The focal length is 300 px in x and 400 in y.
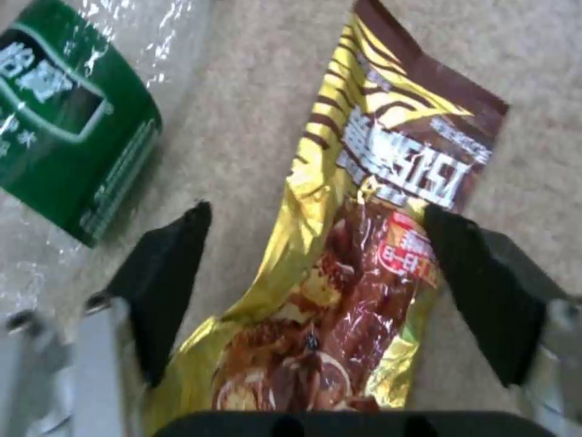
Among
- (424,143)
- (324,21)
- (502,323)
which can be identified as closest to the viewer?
(502,323)

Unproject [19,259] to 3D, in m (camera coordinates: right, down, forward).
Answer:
(-0.158, 0.017, 0.171)

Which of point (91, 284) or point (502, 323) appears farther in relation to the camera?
point (91, 284)

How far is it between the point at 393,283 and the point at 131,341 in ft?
0.32

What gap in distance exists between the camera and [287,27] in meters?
0.18

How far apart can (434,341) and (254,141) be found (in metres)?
0.12

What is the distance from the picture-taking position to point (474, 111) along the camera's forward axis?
0.14 m

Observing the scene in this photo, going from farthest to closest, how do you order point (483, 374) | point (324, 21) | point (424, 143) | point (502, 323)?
point (324, 21) → point (424, 143) → point (483, 374) → point (502, 323)

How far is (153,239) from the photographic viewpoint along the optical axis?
0.09 m

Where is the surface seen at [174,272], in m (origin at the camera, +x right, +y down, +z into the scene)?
(-0.036, 0.012, 0.092)

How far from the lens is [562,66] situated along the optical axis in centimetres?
14.2

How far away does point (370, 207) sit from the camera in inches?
5.42

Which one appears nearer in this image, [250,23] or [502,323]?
[502,323]

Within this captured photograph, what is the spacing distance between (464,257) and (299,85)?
0.11 meters

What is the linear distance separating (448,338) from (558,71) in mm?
112

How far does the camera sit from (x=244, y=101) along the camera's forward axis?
17.2 centimetres

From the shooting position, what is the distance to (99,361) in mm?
63

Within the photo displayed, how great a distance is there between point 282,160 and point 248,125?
0.03 m

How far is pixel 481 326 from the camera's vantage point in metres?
0.09

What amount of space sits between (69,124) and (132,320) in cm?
7.7

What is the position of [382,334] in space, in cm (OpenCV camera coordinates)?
(3.9, 3.6, 12.3)

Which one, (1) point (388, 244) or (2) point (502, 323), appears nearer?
(2) point (502, 323)

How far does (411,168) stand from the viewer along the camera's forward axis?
0.464 feet
